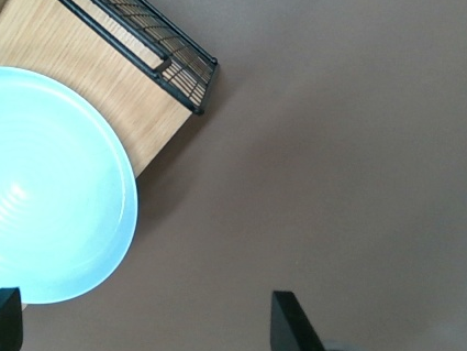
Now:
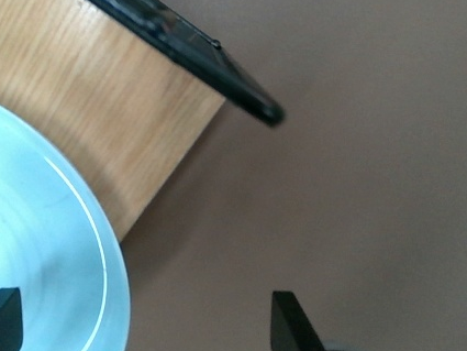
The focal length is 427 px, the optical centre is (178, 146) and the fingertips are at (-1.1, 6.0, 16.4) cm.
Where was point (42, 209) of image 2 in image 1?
[92, 155]
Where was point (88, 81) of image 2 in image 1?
[125, 85]
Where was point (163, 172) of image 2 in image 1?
[163, 140]
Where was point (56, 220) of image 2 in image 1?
[99, 163]
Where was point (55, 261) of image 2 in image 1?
[96, 185]
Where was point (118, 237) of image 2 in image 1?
[135, 175]
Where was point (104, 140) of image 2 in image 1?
[131, 118]
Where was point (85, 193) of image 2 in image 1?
[118, 146]
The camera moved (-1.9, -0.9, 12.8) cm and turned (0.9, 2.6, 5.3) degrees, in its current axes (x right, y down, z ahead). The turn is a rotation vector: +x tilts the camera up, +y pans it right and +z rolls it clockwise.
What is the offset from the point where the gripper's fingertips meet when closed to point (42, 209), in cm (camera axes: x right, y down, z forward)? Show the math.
Match in image 1: (92, 155)
Lens distortion: small
With the camera's turn undone = (92, 155) rotated by (-0.9, -2.6, -5.3) degrees = (73, 171)
Shift in y = 171 - 209 = -38 px
Pixels from centre = 171 - 146 = 25 px
Depth = (focal length * move down - pixels from centre * move ahead) / shift = (427 * (-0.9) - 25 * 12.8) / (-38) = (-384.3 - 320) / (-38) = -704.3 / (-38) = 18.5 cm
Right of the camera = (x - centre x) * depth / focal length = (42 - 178) * 18.5 / 427 = -5.9 cm
Down from the camera = (y - centre y) * depth / focal length = (209 - 146) * 18.5 / 427 = 2.7 cm
Offset = (right, down, depth) - fingertips = (-5.9, 2.7, 18.5) - (-1.1, 6.0, 16.4) = (-4.8, -3.3, 2.1) cm
Would the fingertips close on that exact spot? no
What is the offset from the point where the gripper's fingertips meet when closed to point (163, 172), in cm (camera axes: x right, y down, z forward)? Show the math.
Match in image 1: (163, 140)
Lens distortion: small
With the camera's turn undone = (163, 140) rotated by (-0.9, -2.6, -5.3) degrees = (143, 149)
Shift in y = 149 - 172 = -23 px
Pixels from centre = 149 - 146 = 3 px
Depth = (focal length * move down - pixels from centre * move ahead) / shift = (427 * (-0.9) - 3 * 12.8) / (-23) = (-384.3 - 38.4) / (-23) = -422.7 / (-23) = 18.4 cm
Right of the camera = (x - centre x) * depth / focal length = (163 - 178) * 18.4 / 427 = -0.6 cm
Down from the camera = (y - centre y) * depth / focal length = (172 - 146) * 18.4 / 427 = 1.1 cm
Offset = (right, down, depth) - fingertips = (-0.6, 1.1, 18.4) - (-1.1, 6.0, 16.4) = (0.5, -4.9, 2.0) cm
Would the fingertips close on that exact spot? no
